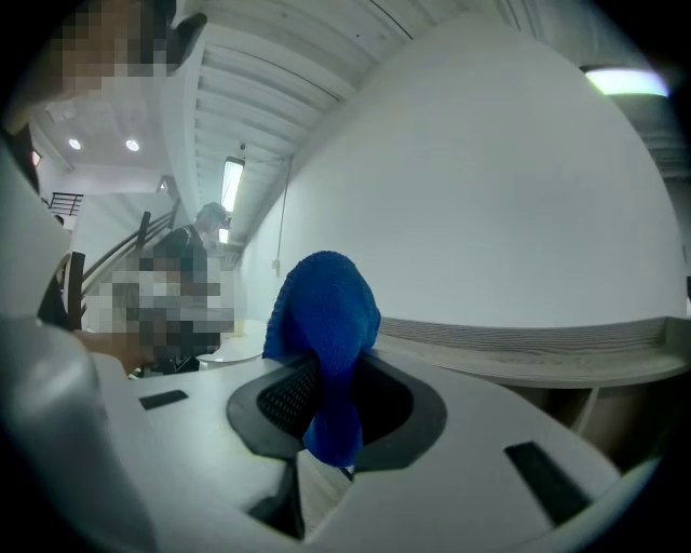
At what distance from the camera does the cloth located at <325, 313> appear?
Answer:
9.8 cm
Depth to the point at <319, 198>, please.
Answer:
95.1 cm
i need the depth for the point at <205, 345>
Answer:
18.7 cm
